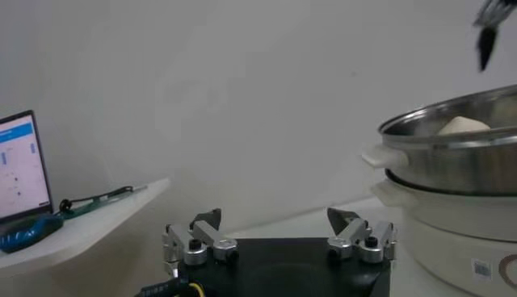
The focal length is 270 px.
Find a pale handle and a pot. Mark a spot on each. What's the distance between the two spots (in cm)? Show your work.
Pale handle: pixel (383, 156), depth ~ 37.0 cm
Pot: pixel (460, 163), depth ~ 28.8 cm
Difference in the image plane ~ 4.8 cm
Depth difference = 37.0 - 28.8 = 8.2 cm
Straight-line distance = sqrt(difference in the image plane**2 + depth difference**2) = sqrt(4.8**2 + 8.2**2) = 9.5 cm
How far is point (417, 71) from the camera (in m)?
0.645
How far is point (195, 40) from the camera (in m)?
0.671
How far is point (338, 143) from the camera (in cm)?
69.1
